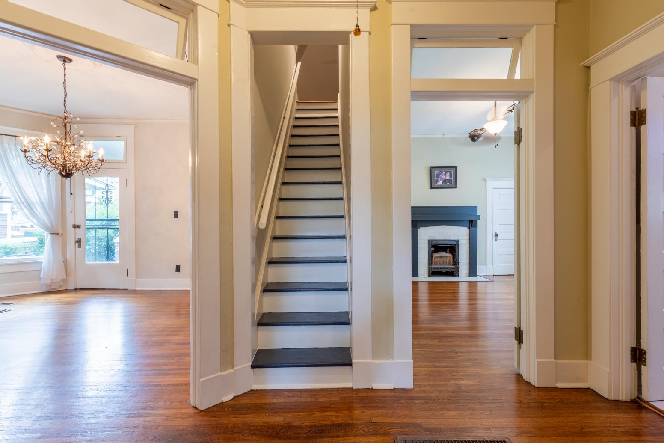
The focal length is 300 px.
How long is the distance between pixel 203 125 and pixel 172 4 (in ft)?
2.27

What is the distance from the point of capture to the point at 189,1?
1.69 metres

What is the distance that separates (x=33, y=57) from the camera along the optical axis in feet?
9.87

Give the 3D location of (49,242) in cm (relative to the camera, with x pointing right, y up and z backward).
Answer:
(-438, -33, -469)

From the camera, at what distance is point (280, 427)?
1595 mm

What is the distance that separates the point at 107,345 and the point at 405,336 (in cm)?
259

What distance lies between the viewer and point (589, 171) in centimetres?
196

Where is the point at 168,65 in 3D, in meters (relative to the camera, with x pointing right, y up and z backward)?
(-0.88, 0.84, -1.62)

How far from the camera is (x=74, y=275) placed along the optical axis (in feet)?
16.0

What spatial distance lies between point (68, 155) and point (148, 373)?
299cm

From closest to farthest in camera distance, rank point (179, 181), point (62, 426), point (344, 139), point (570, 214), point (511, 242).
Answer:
1. point (62, 426)
2. point (570, 214)
3. point (344, 139)
4. point (179, 181)
5. point (511, 242)

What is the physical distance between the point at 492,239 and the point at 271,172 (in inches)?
201

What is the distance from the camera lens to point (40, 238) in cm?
480

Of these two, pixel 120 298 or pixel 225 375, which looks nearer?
pixel 225 375

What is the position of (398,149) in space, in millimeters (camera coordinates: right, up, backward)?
(426, 457, -1921)

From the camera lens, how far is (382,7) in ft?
6.33

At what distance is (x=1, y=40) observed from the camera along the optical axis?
2678 millimetres

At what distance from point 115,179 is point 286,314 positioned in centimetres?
434

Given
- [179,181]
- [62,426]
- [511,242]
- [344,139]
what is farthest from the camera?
[511,242]

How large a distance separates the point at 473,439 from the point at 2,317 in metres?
4.94

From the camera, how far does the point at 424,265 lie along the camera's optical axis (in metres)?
5.91

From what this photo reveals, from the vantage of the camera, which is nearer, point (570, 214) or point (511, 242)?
point (570, 214)
